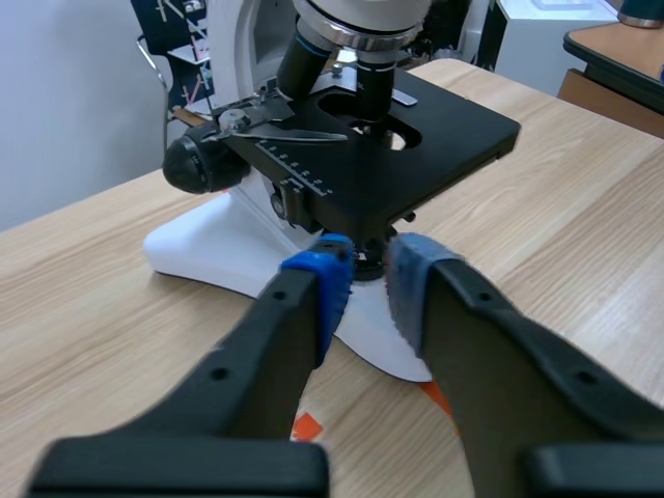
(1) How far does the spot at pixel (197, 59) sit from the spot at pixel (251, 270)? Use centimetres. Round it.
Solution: ~98 centimetres
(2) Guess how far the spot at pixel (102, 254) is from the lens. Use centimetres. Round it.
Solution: ~43 centimetres
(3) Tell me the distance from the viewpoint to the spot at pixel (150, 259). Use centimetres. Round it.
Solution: ~38 centimetres
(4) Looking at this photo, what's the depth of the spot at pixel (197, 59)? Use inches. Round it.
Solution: ~43 inches
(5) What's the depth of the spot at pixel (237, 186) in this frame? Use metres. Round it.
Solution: ~0.35 metres
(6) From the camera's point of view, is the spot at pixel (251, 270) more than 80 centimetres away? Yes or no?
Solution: no
